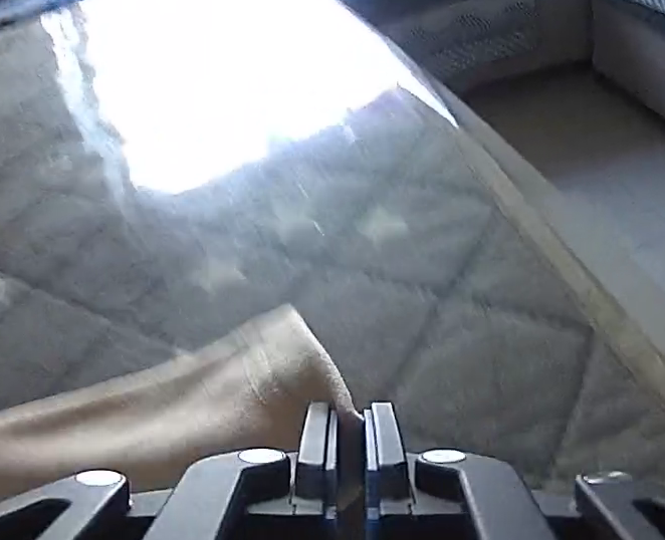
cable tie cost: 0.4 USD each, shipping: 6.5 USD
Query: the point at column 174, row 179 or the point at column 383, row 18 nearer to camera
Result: It looks like the point at column 174, row 179 is nearer.
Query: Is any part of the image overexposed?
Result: Yes, there's a big blown-out white glare near the top left.
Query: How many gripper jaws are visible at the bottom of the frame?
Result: two
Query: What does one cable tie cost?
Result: Each cable tie costs 0.4 USD.
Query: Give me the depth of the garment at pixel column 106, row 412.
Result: 7 inches.
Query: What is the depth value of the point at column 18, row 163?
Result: The point at column 18, row 163 sits about 15 inches away.
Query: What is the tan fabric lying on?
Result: a shiny, clear-covered surface with a diamond pattern
